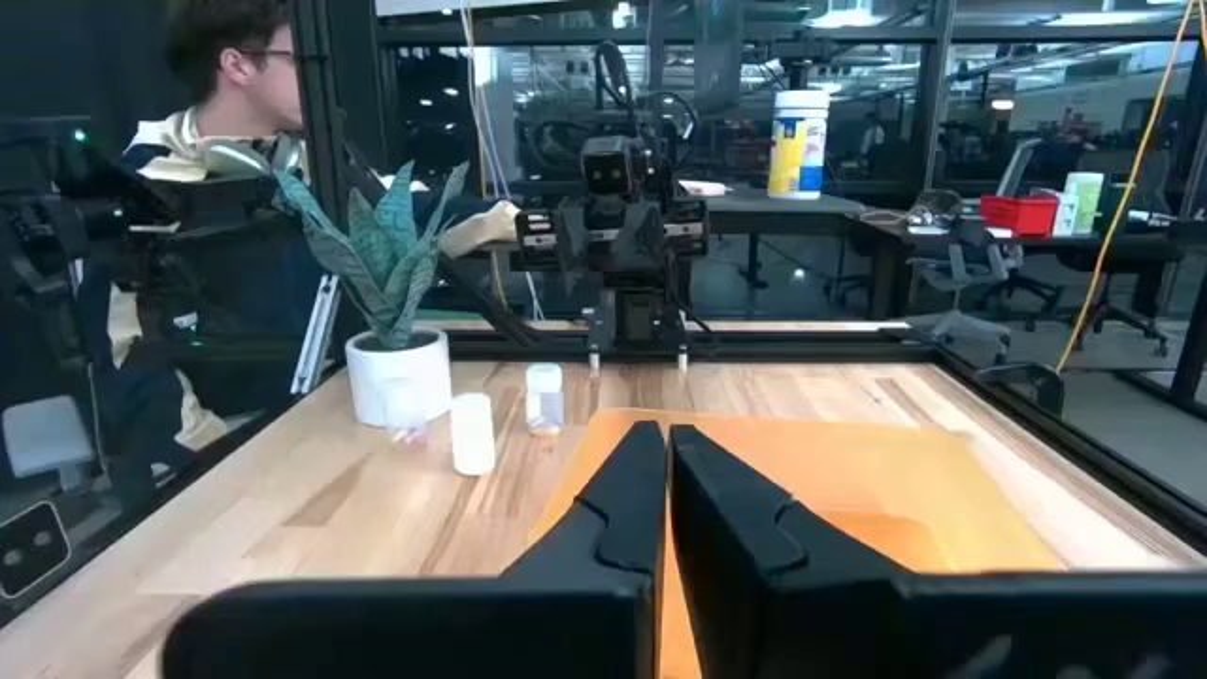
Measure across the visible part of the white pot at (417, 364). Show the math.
Actual size ~ 9.3 cm
Edge pixels: (350, 381), (450, 370)
Size in the image = sqrt((450 - 350)**2 + (381 - 370)**2) = 101 px
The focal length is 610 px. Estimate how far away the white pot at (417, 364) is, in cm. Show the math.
Depth = focal length * actual size / size in the image = 610 * 9.3 / 101 = 56.2 cm
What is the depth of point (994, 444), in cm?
54.7
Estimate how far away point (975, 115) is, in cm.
344.9
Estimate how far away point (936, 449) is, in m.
0.412
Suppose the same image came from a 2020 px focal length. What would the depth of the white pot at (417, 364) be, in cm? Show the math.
Depth = focal length * actual size / size in the image = 2020 * 9.3 / 101 = 186.0 cm
